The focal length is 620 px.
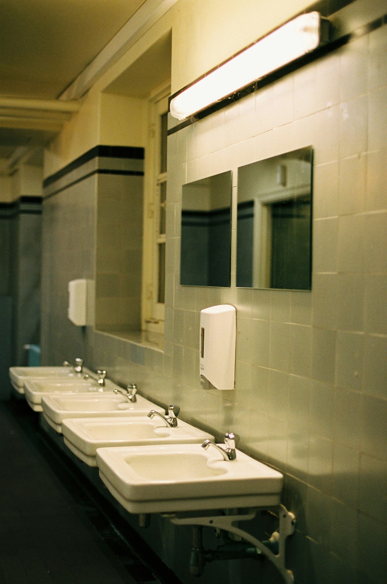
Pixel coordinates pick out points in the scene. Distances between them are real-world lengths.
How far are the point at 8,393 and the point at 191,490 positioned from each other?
584 cm

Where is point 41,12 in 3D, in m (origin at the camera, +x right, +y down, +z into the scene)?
(-0.83, -1.52, 3.39)

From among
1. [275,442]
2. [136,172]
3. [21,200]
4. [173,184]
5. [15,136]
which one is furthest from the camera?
[21,200]

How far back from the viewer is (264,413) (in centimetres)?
222

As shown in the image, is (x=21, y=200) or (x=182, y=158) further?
(x=21, y=200)

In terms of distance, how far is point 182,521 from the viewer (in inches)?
77.9

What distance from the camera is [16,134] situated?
18.7 ft

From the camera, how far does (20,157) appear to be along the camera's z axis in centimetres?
728

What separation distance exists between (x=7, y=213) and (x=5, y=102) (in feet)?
11.9

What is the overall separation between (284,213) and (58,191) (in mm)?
3933

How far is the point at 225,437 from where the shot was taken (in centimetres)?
221

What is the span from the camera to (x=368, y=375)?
1703 millimetres

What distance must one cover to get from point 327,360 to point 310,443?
284 mm

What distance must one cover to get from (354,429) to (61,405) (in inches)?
71.0

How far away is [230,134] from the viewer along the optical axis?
8.20ft

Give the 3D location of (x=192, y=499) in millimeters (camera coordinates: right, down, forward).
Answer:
(-3, 648, 1945)

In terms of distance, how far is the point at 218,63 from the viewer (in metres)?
2.62

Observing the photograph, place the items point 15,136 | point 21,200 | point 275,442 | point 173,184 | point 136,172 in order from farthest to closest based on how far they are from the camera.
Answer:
1. point 21,200
2. point 15,136
3. point 136,172
4. point 173,184
5. point 275,442

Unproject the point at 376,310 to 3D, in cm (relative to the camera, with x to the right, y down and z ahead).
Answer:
(49, 5, 167)

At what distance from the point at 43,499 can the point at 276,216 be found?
2.72 metres

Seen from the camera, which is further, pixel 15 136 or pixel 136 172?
pixel 15 136

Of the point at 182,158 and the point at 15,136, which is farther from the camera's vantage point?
the point at 15,136

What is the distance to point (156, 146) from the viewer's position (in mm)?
4273
